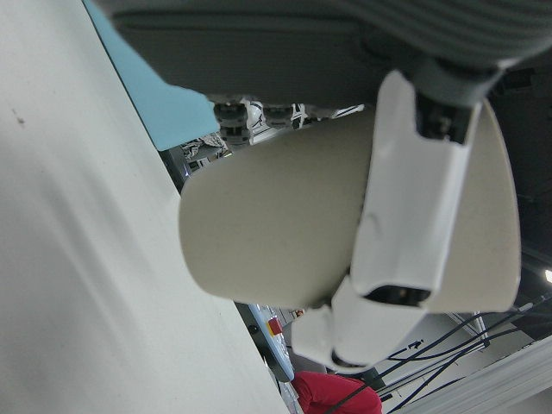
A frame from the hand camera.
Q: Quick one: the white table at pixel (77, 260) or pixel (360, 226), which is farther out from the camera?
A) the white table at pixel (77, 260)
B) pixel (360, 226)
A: A
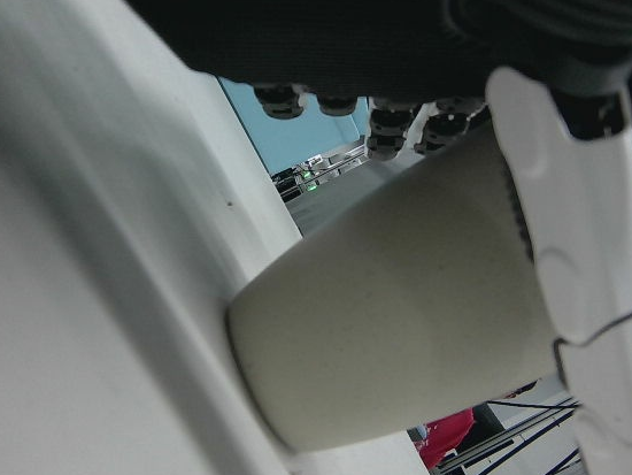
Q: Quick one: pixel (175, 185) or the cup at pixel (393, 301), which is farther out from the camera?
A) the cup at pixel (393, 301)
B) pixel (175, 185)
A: B
